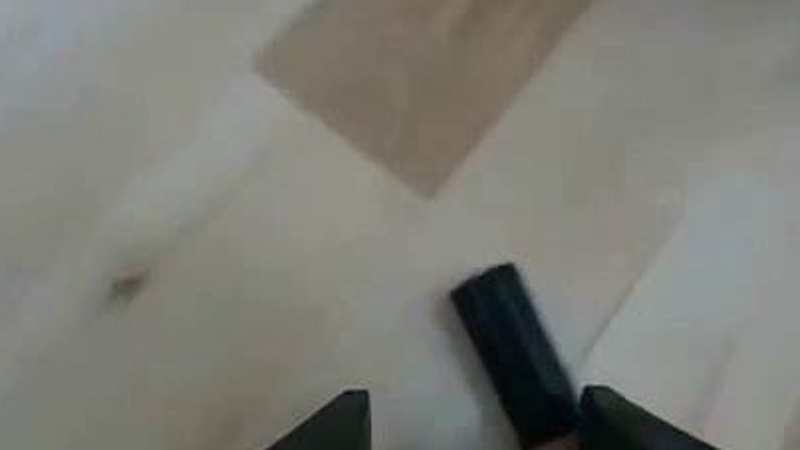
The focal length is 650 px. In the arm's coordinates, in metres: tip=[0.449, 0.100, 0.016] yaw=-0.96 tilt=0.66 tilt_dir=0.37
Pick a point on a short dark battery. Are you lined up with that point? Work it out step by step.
Short dark battery: at (517, 355)
Going straight down, the gripper lands at: (454, 427)
Error right in the picture ≈ 0.011 m
Error up in the picture ≈ 0.013 m
Picture right, in the arm's axes = (cos(yaw), sin(yaw)) = (cos(-0.96), sin(-0.96)) = (0.574, -0.819)
Picture up, in the arm's axes = (-sin(yaw), cos(yaw)) = (0.819, 0.574)
Move = error right * picture right + error up * picture up = 0.011 * (0.574, -0.819) + 0.013 * (0.819, 0.574) = (0.017, -0.002) m
Goal = tip + move = (0.449, 0.100) + (0.017, -0.002) = (0.466, 0.098) m
Distance to move = sqrt(0.017^2 + (-0.002)^2) = 0.017 m
Lined up (within 0.02 m)? 0.017 < 0.02, so yes
